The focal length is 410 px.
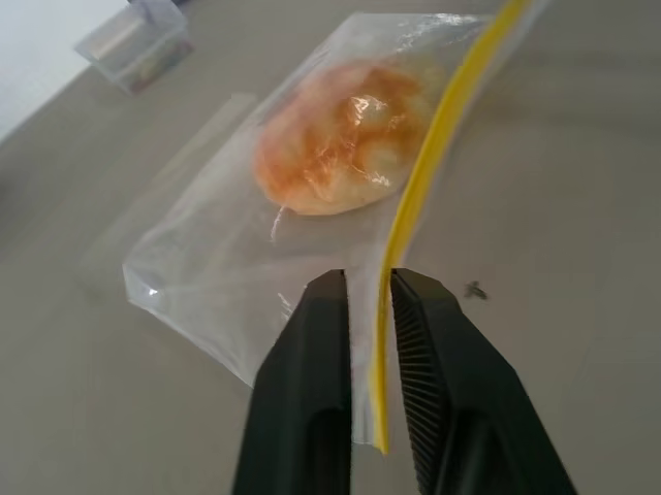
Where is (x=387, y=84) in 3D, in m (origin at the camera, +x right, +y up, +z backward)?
(0.029, 0.085, -0.208)

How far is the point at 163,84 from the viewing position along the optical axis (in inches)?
19.86

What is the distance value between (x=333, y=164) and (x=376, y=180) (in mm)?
23

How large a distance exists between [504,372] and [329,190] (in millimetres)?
149

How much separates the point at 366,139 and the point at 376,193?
2.7 cm

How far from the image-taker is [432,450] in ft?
0.21

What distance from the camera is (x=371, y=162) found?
19.8cm

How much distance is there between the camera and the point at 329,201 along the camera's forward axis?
0.666ft

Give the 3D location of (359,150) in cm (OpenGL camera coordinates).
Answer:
(1.5, 4.9, -19.9)

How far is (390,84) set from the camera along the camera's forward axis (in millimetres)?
208

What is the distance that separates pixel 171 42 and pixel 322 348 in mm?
606

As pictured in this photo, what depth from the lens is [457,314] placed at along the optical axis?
7.4 centimetres

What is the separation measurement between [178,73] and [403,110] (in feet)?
1.32

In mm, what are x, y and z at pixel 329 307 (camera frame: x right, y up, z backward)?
(0, -11, -76)

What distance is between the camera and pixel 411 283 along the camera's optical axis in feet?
0.28

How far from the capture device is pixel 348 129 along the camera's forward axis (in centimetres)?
20.3

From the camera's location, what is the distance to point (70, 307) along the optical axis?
303 mm
